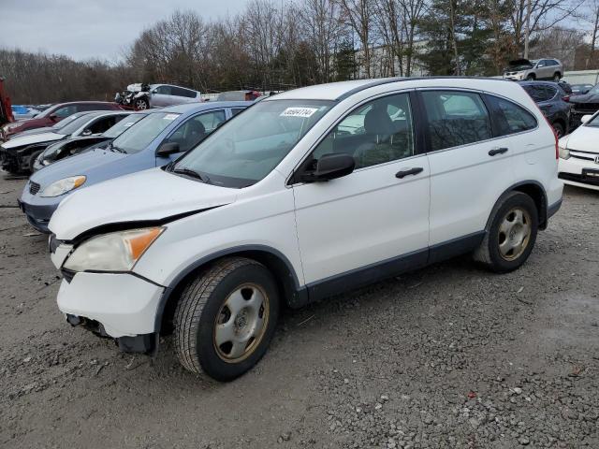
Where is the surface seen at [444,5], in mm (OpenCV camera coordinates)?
(11311, -17168, 35531)

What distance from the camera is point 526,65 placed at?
2848 cm

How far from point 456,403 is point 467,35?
42068mm

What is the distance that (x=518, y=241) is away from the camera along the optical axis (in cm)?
434

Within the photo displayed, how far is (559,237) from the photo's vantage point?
538 cm

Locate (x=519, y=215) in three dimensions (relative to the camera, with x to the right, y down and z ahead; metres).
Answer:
(2.07, -0.08, 4.27)

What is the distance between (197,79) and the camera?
169ft

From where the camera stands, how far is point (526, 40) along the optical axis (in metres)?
33.9

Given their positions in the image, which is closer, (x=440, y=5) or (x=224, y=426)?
(x=224, y=426)

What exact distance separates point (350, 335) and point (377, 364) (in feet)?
1.34

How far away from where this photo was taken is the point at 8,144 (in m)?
11.1

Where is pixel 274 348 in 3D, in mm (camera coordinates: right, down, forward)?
(-179, 893, 3271)

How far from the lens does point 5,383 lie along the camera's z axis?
3023 millimetres

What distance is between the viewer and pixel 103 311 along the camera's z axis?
2.54 metres

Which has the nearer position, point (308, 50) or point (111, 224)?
point (111, 224)

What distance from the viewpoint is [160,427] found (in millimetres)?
2547

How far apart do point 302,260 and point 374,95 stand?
1.38 meters

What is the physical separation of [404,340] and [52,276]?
3.86 m

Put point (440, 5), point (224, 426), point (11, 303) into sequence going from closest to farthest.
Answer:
point (224, 426), point (11, 303), point (440, 5)

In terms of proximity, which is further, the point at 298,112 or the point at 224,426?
the point at 298,112

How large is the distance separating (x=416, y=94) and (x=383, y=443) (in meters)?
2.58

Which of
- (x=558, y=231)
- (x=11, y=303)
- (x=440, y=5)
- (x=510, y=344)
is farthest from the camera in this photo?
(x=440, y=5)

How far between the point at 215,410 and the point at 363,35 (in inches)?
1433
